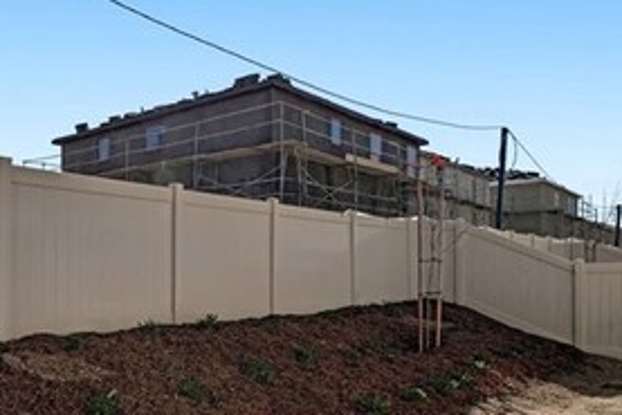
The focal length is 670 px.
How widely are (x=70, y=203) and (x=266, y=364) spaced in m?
2.88

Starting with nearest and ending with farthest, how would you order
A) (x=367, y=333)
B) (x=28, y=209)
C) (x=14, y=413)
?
1. (x=14, y=413)
2. (x=28, y=209)
3. (x=367, y=333)

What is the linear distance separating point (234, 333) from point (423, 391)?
249 centimetres

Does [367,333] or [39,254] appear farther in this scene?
[367,333]

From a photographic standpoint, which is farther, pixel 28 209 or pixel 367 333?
pixel 367 333

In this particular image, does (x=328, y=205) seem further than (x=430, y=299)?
Yes

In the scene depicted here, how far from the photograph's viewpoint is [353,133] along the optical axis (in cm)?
3003

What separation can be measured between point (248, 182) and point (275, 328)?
608 inches

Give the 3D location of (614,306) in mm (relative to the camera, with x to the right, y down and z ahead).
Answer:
(5522, 1938, 13913)

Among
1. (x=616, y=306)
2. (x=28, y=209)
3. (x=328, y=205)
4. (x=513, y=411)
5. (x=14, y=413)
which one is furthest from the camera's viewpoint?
(x=328, y=205)

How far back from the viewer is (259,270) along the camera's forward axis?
9.80 meters

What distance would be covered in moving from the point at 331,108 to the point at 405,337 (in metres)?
18.4

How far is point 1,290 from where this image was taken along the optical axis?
5.97m

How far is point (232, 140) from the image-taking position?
2613cm

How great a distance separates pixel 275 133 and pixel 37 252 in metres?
19.0

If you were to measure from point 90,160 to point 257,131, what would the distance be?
960 cm

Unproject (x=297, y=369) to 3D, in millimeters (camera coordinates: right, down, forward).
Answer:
(-183, 1928, 7954)

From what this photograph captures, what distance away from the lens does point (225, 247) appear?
9.20 meters

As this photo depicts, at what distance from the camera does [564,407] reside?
9.62 metres

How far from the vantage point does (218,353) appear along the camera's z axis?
7496 millimetres

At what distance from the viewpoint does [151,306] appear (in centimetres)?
787

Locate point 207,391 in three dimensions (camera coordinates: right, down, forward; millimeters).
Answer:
(-1017, 1808, 6384)

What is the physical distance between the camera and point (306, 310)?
10882 millimetres
